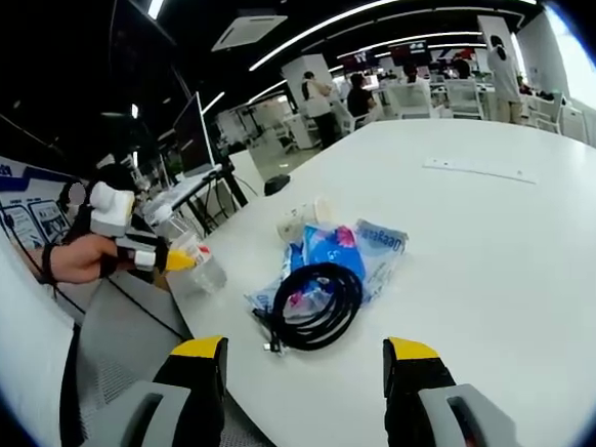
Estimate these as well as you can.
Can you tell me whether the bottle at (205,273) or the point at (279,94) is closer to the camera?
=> Closer: the bottle at (205,273)
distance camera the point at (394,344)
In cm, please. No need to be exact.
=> Approximately 9 cm.
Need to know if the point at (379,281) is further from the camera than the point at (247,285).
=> nope
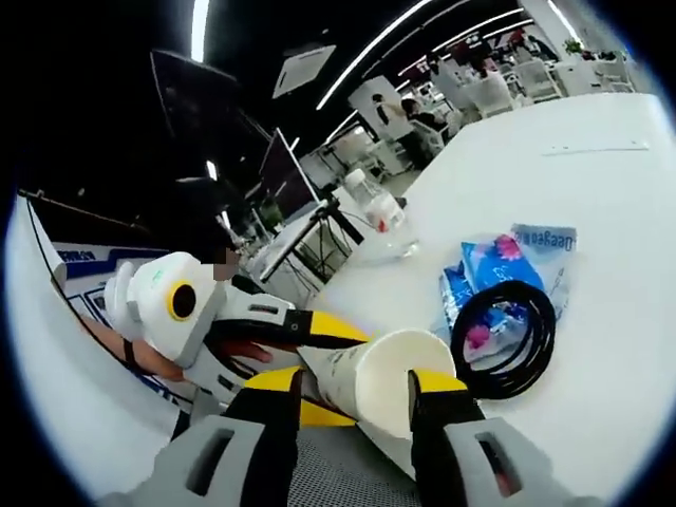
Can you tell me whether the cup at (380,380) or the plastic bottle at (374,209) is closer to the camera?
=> Closer: the cup
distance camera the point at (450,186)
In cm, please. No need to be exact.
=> Approximately 49 cm.
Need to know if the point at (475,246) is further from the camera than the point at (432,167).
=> nope
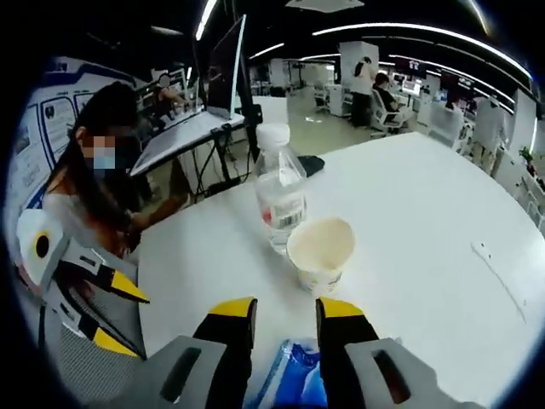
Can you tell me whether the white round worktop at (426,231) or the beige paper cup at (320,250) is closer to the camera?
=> Closer: the beige paper cup
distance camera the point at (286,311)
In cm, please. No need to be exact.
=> Approximately 20 cm.
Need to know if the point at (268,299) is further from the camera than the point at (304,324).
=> yep
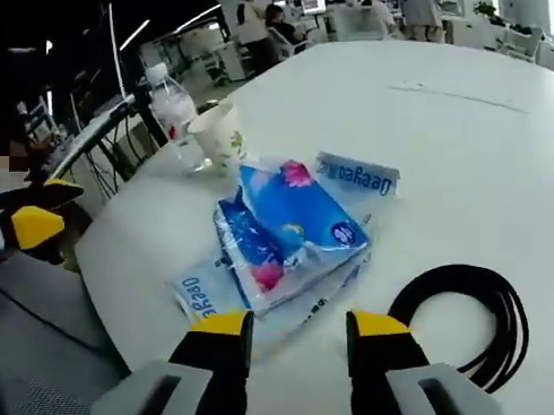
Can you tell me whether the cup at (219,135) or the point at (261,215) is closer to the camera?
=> Closer: the point at (261,215)
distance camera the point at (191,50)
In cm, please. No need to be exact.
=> Approximately 368 cm.
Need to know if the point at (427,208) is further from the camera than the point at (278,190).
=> nope
